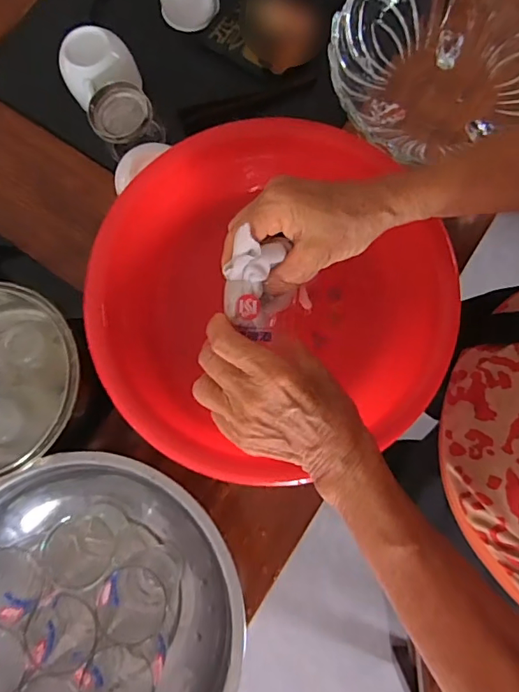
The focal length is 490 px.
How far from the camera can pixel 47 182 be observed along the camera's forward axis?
53.0 cm

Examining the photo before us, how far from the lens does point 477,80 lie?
47.8 cm

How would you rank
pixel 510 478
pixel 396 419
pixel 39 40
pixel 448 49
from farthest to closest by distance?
pixel 39 40 → pixel 448 49 → pixel 396 419 → pixel 510 478

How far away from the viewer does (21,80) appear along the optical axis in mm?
542

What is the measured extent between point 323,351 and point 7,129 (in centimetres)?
43.0

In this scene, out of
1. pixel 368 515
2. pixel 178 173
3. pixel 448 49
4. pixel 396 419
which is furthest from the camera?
pixel 448 49

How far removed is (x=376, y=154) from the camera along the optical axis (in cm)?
41.1

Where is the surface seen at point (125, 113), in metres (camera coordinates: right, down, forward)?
(-0.137, -0.242, 0.491)

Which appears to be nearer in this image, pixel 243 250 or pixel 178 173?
pixel 243 250

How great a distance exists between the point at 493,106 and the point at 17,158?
513mm

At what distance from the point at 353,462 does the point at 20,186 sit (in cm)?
45.8

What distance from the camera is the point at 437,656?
0.943ft

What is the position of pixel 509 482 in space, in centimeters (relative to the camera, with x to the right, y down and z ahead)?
(18.0, 9.5, 35.7)

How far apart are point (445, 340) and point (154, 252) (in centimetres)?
26.3

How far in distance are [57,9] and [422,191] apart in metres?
0.527

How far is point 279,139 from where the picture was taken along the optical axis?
426 mm

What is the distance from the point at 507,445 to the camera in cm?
35.8

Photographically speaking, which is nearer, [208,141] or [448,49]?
[208,141]

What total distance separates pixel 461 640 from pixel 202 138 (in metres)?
0.408

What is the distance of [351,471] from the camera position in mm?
316

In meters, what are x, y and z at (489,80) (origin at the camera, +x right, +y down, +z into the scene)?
(0.237, -0.275, 0.473)

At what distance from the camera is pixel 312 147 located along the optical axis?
1.389ft

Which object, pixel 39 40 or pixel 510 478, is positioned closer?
pixel 510 478
